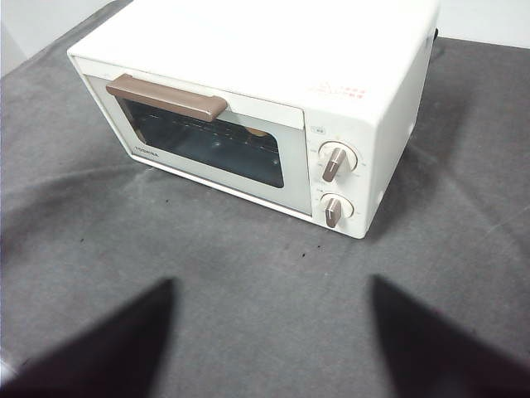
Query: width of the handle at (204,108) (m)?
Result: Something like 0.024 m.
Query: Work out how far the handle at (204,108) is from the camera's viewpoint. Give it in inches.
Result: 13.7 in, roughly.
